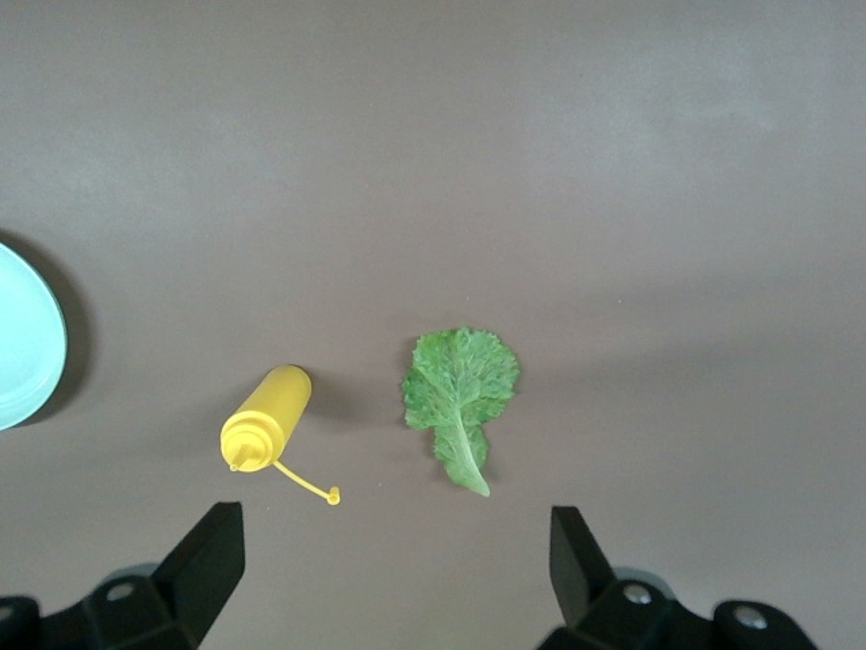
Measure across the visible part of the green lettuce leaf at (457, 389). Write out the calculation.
Physical size ≈ 13.7 cm
Opposite edges: (440, 459), (473, 330)
Apparent size = √((473 − 440)² + (459 − 330)²) = 133 px
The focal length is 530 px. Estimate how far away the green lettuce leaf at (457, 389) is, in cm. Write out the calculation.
Depth = focal length × physical size ÷ apparent size = 530 × 13.7 ÷ 133 = 54.6 cm
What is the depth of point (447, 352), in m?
0.519
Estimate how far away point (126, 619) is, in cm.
9.8
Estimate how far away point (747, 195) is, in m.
0.520
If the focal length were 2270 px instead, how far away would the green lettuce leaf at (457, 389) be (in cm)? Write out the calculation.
Depth = focal length × physical size ÷ apparent size = 2270 × 13.7 ÷ 133 = 233.8 cm
